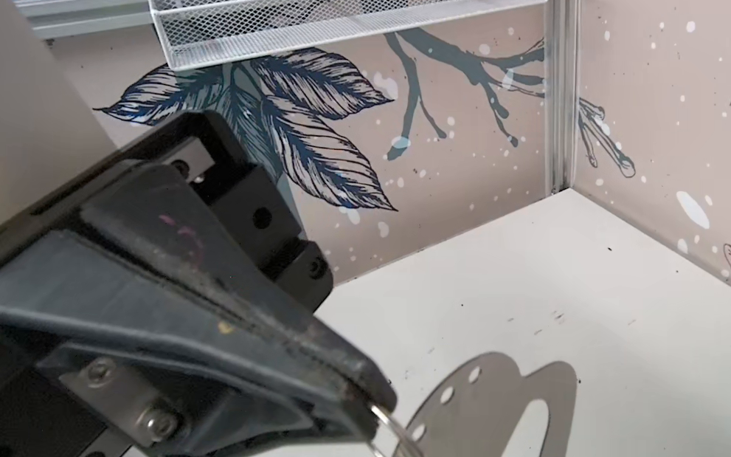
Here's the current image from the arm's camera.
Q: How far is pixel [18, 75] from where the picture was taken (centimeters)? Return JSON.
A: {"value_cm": 13.6}
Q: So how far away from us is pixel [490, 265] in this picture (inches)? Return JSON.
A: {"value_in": 27.6}
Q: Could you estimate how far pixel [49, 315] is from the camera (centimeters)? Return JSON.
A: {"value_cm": 11.4}
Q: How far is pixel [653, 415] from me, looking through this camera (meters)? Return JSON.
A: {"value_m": 0.446}
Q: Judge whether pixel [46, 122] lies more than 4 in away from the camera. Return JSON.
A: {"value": true}
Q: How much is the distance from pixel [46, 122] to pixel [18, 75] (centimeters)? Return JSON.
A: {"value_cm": 1.2}
